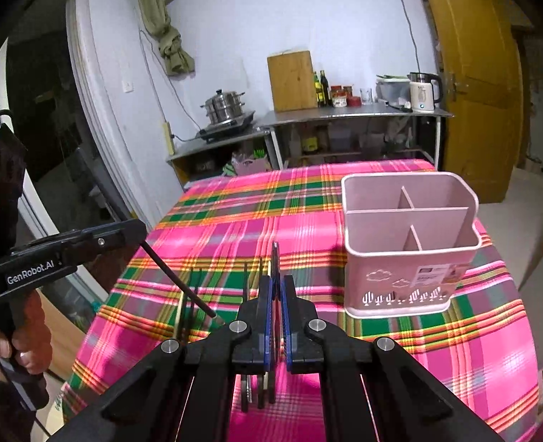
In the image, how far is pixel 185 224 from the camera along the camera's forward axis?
1.688ft

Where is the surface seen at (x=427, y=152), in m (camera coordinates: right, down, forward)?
(1.090, -0.495, 1.204)

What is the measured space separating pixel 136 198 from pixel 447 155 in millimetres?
2049

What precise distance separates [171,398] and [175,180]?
63.42 inches

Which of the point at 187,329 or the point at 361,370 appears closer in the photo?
the point at 361,370

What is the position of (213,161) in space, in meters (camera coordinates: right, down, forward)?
(-0.419, -0.427, 1.505)

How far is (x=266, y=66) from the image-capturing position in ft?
4.347

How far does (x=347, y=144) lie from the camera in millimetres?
1437

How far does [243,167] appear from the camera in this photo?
133.5 centimetres

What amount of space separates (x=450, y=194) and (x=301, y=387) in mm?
282

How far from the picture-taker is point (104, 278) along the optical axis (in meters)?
1.501

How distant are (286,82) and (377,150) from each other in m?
0.795

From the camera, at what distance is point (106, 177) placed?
1.467 metres

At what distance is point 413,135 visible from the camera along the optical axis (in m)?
1.265

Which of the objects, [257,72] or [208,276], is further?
[257,72]

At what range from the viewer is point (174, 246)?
45.3 cm

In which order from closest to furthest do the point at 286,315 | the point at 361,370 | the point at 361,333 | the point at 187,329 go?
1. the point at 361,370
2. the point at 286,315
3. the point at 361,333
4. the point at 187,329

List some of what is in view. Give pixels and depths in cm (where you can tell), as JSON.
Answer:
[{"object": "kettle", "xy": [423, 92], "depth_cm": 82.6}, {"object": "thin stick", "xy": [274, 252]}]
